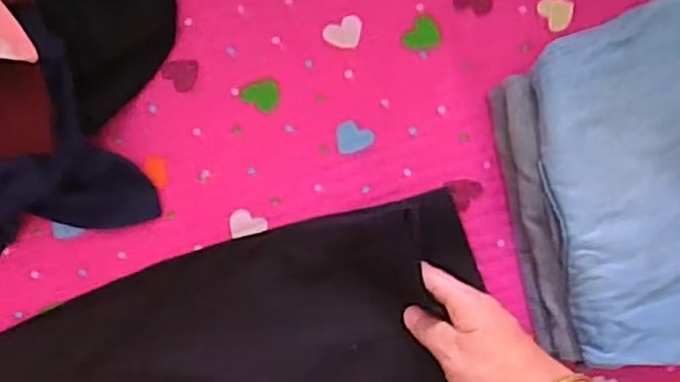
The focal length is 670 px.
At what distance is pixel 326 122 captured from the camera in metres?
0.612

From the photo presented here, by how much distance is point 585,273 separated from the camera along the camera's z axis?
55.7cm

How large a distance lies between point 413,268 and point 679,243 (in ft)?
0.735

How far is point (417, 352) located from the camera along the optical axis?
483 millimetres

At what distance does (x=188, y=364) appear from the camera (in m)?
0.532

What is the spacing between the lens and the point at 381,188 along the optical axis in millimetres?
617

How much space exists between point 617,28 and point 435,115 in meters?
0.146

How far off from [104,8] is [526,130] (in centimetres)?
36.9

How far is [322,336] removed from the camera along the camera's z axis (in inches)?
20.14

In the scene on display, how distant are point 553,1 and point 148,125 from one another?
0.375m

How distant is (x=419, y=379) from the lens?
48.0 centimetres

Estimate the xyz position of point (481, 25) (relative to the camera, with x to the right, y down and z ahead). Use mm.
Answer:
(118, -143, 650)

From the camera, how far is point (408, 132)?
2.052 feet

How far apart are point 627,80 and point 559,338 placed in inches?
8.21

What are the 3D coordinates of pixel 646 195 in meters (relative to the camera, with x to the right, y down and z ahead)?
(0.229, 0.007, 0.579)

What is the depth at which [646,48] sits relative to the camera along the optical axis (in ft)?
1.899

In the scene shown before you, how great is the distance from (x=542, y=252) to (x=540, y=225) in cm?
2.4

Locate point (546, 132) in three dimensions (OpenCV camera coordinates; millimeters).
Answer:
(154, -42, 573)
